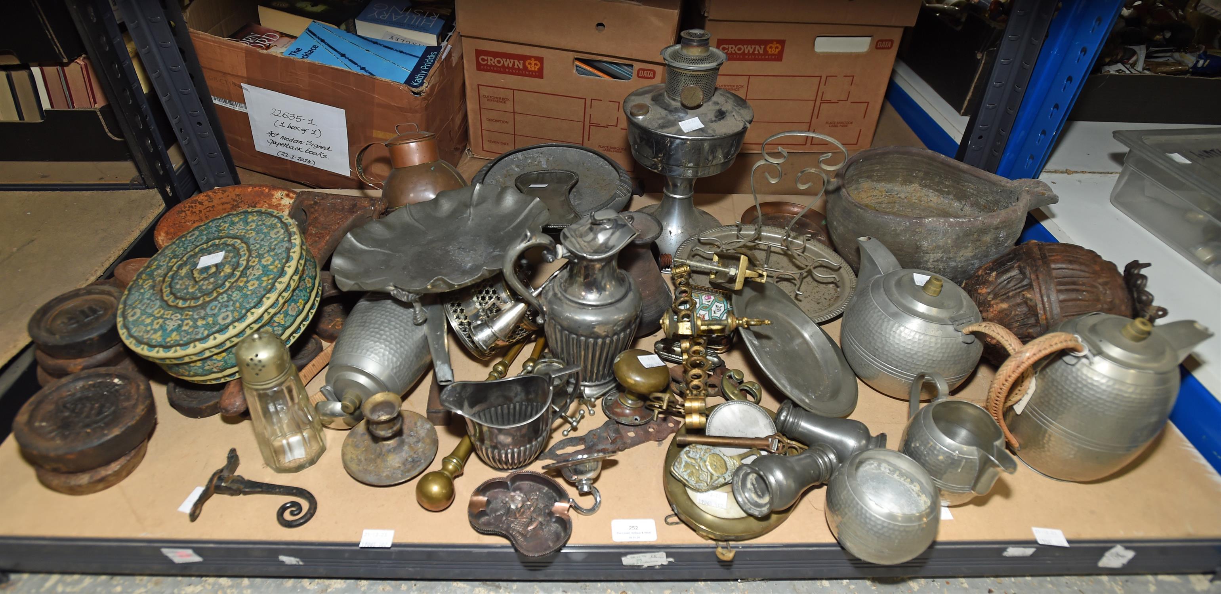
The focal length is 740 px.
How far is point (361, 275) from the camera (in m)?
0.829
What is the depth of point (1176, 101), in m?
1.205
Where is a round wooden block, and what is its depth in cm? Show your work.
Pixel: (86, 420)
Edge pixels: (17, 443), (151, 396)
Span in pixels = sqrt((151 - 17)**2 + (443 - 396)**2) = 142 px
Real span ~ 14.8 cm
Depth = focal length * real span / span in pixels = 740 * 14.8 / 142 = 77.1 cm
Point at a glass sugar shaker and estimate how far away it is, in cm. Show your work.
Pixel: (279, 404)
Edge pixels: (253, 333), (302, 469)
Span in pixels = sqrt((302 - 253)**2 + (469 - 333)**2) = 145 px
Real span ~ 15.0 cm
Depth = focal length * real span / span in pixels = 740 * 15.0 / 145 = 76.6 cm
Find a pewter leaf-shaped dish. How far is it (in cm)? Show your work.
Pixel: (436, 243)
Edge pixels: (336, 275), (546, 209)
Span in pixels = sqrt((546 - 336)**2 + (275 - 209)**2) = 220 px
Real span ~ 26.0 cm
Depth = focal length * real span / span in pixels = 740 * 26.0 / 220 = 87.5 cm
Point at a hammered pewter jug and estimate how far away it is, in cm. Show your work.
Pixel: (1093, 393)
Edge pixels: (1010, 444), (1203, 327)
Span in pixels = sqrt((1203 - 1010)**2 + (444 - 327)**2) = 226 px
Real span ~ 22.3 cm
Depth = focal length * real span / span in pixels = 740 * 22.3 / 226 = 73.0 cm
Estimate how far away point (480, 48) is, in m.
1.107
